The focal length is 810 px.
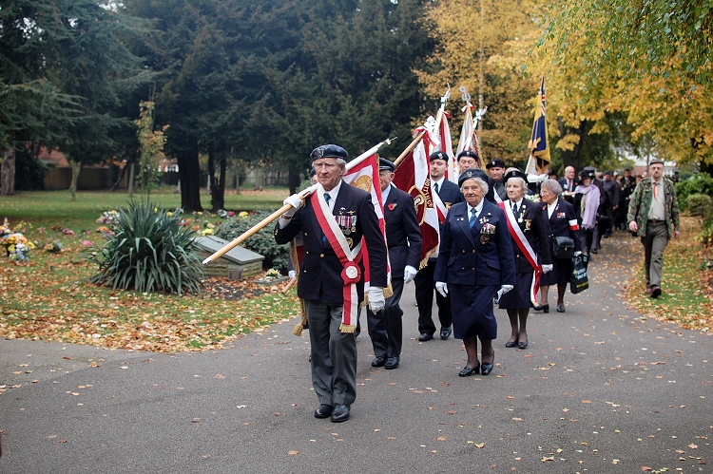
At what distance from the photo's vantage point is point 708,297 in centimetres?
1302

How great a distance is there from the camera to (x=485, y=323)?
297 inches

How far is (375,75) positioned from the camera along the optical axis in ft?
128

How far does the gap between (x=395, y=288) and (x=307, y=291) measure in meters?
2.31

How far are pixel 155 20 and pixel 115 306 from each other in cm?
2534

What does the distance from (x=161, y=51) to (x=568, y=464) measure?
35.0 m

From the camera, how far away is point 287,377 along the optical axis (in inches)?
297

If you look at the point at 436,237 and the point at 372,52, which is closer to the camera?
the point at 436,237

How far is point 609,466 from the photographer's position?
5.18 m

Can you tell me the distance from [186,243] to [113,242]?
1167 millimetres

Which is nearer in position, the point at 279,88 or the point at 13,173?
the point at 279,88

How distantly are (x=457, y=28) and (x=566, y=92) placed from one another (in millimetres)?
19088

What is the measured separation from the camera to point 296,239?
21.3ft

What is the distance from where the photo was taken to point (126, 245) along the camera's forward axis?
507 inches

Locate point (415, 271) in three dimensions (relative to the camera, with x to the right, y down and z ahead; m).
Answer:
(0.58, 0.33, 7.88)

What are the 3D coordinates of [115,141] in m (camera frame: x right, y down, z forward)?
(-10.70, -4.26, 35.94)

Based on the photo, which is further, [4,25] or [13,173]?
[13,173]

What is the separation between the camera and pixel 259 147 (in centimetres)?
3903

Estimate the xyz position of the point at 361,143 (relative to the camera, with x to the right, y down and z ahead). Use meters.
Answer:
(0.23, -4.16, 36.12)

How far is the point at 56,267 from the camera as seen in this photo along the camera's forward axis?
15.5 meters

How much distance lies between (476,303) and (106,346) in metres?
4.05

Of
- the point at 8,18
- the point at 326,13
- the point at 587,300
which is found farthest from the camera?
the point at 326,13

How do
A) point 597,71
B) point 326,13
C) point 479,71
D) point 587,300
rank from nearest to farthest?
point 597,71
point 587,300
point 479,71
point 326,13
